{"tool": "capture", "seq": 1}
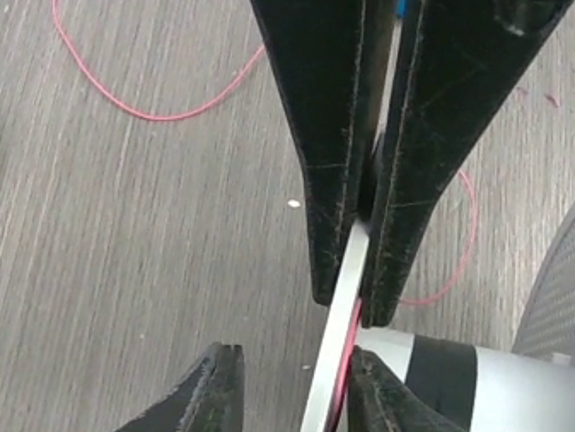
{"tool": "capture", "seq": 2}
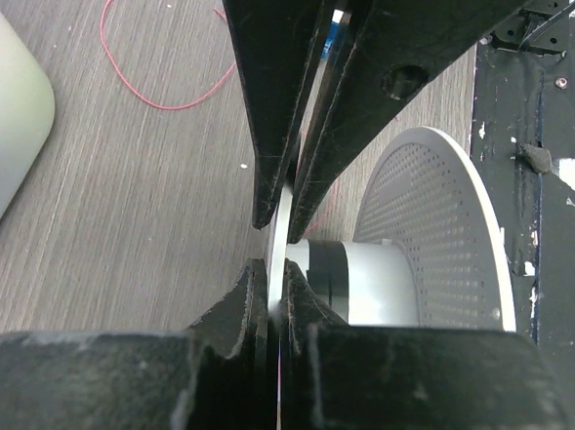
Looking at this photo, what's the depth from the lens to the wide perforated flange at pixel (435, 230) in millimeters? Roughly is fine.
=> ~149 millimeters
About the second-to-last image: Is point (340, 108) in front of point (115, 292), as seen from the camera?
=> yes
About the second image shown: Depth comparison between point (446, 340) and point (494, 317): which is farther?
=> point (494, 317)
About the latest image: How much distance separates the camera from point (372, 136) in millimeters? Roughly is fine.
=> ~94 millimeters
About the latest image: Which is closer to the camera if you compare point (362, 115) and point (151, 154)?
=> point (362, 115)
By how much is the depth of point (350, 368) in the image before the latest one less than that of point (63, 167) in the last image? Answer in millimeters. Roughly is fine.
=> 180 millimeters
